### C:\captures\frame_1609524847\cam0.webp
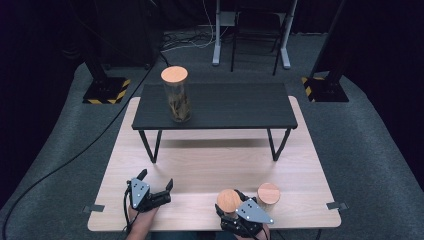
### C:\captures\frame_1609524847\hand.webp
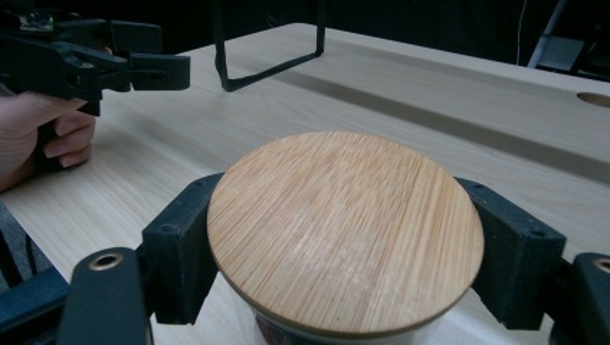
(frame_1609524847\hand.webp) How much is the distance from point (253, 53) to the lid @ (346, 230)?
Roughly 50.1cm.
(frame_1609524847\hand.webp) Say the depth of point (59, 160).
Roughly 24.1cm.
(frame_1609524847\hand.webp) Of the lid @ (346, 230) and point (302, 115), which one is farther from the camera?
Point (302, 115).
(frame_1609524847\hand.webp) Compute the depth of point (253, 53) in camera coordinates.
Roughly 51.1cm.
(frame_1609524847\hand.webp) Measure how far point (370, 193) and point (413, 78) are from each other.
Roughly 41.4cm.
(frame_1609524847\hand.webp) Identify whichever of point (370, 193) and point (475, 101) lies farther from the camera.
Point (475, 101).
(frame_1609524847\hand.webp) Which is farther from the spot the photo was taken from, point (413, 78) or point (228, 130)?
Point (413, 78).
